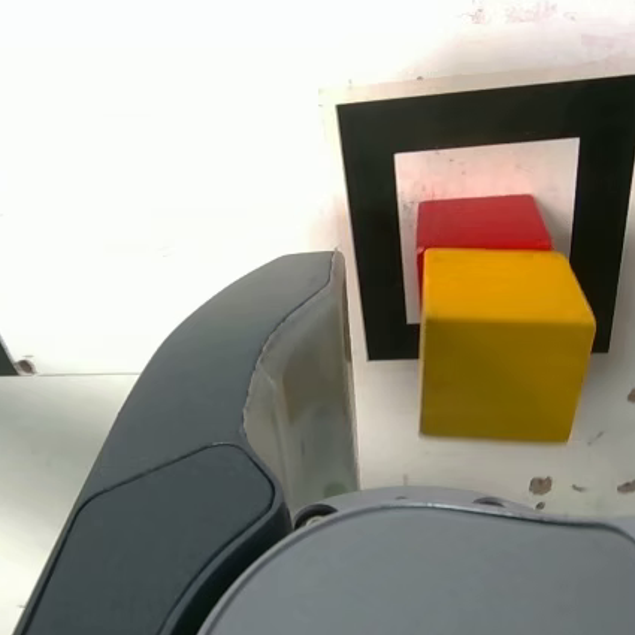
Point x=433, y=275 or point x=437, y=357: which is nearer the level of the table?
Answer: point x=433, y=275
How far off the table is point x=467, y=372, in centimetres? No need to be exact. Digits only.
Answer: 8
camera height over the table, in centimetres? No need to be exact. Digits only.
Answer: 20
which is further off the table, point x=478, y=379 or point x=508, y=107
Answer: point x=478, y=379
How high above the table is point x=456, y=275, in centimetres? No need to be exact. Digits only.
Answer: 6
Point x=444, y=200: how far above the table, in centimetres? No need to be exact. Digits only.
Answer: 0
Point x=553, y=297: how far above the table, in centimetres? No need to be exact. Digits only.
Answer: 7
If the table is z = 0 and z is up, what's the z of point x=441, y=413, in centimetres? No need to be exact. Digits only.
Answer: 8
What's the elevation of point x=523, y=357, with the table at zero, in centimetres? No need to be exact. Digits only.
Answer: 8
